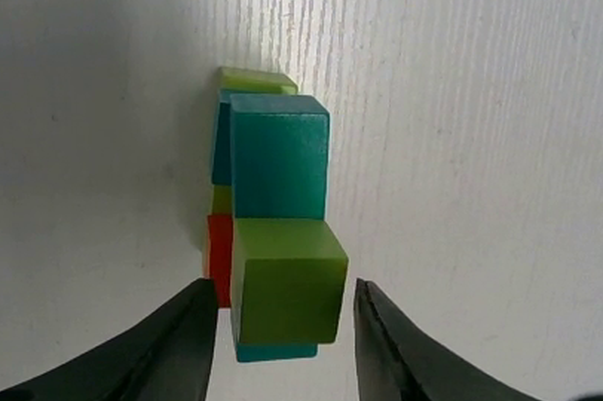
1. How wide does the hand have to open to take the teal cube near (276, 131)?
Approx. 25 mm
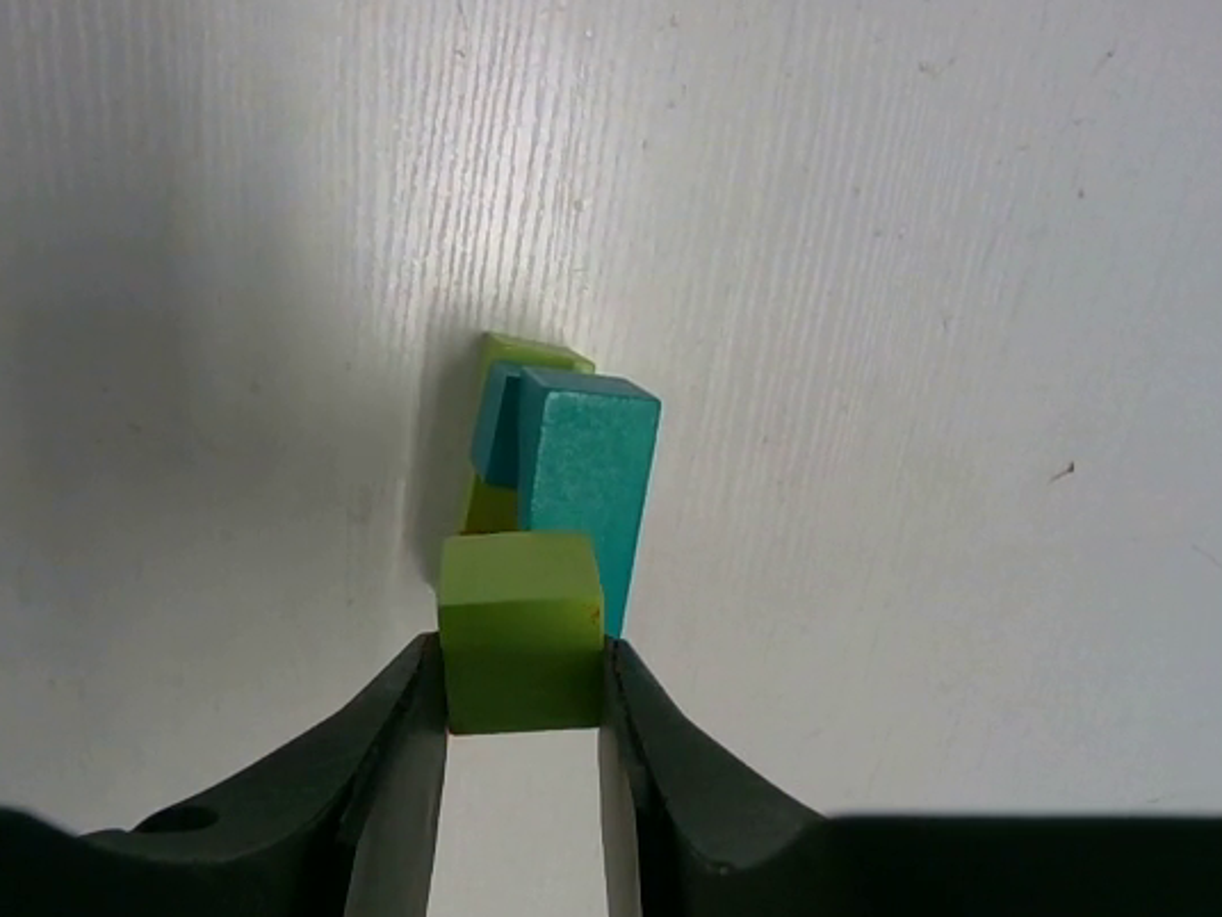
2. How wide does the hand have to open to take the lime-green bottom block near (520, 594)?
Approx. 25 mm
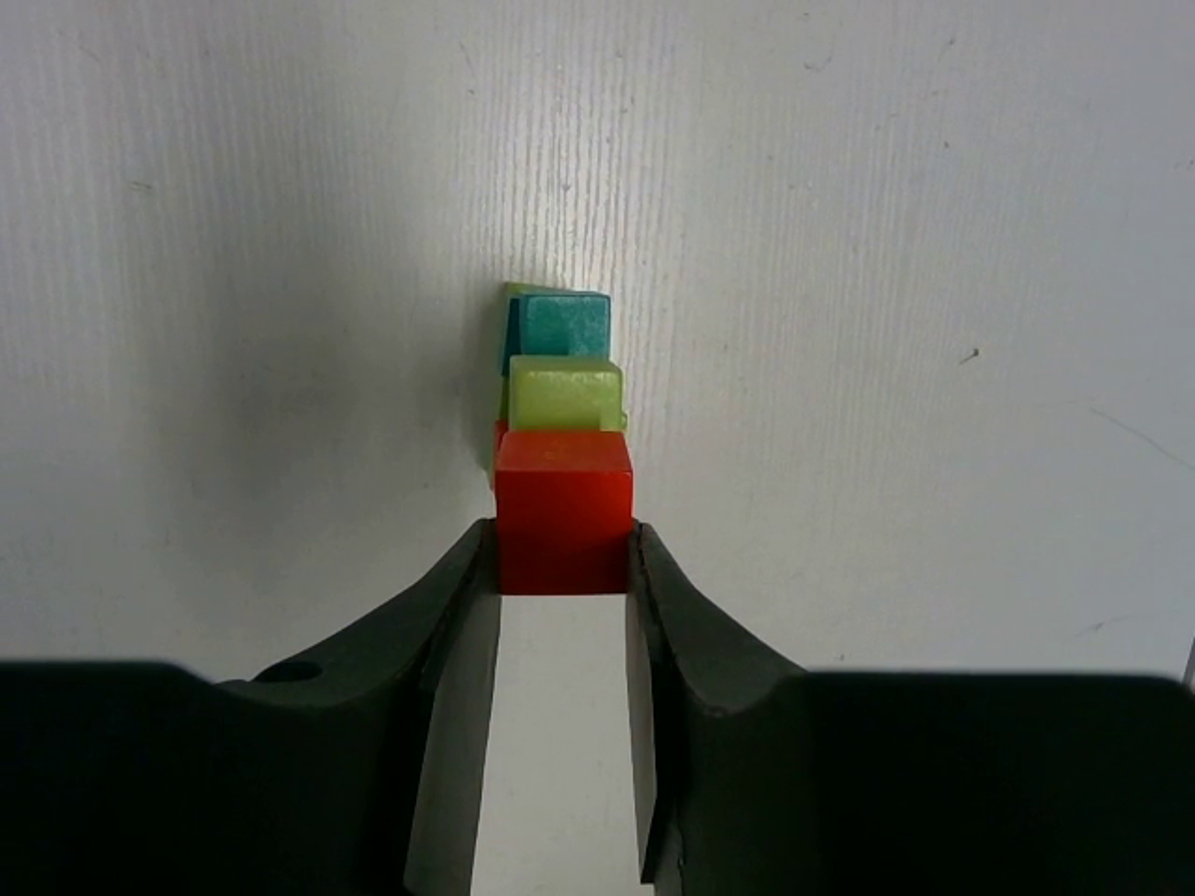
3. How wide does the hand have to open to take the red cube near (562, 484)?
Approx. 25 mm
